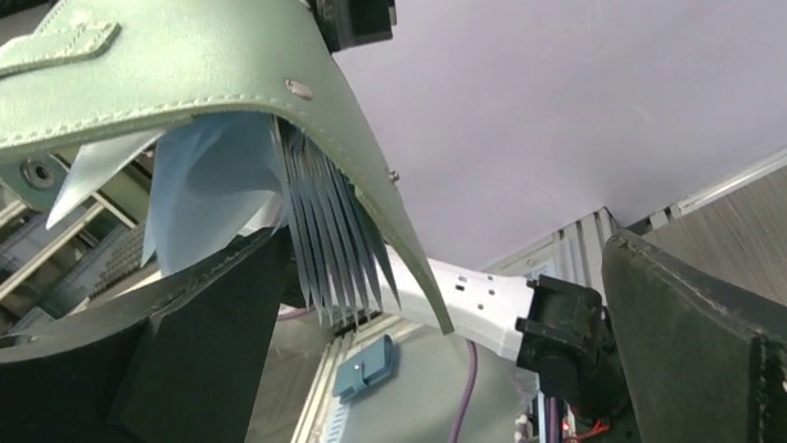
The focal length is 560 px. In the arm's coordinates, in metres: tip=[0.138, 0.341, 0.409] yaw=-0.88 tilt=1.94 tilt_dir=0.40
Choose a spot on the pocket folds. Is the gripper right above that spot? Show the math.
Pocket folds: pixel (331, 236)
Where the gripper would land: below the picture
Offset right in the picture ≈ -0.019 m
Offset up in the picture ≈ -0.006 m (measured parallel to the ground, though from here the point appears above the landing spot)
Picture right, in the arm's axes = (cos(yaw), sin(yaw)) = (cos(-0.88), sin(-0.88)) = (0.637, -0.771)
Picture up, in the arm's axes = (-sin(yaw), cos(yaw)) = (0.771, 0.637)
Move = offset right × picture right + offset up × picture up = -0.019 × (0.637, -0.771) + (-0.006) × (0.771, 0.637) = (-0.017, 0.011) m
New position = tip + move = (0.138, 0.341) + (-0.017, 0.011) = (0.121, 0.352) m
Distance to move = √((-0.017)² + 0.011²) = 0.02025 m
Lined up (within 0.02 m)? 0.02025 ≥ 0.02, so no
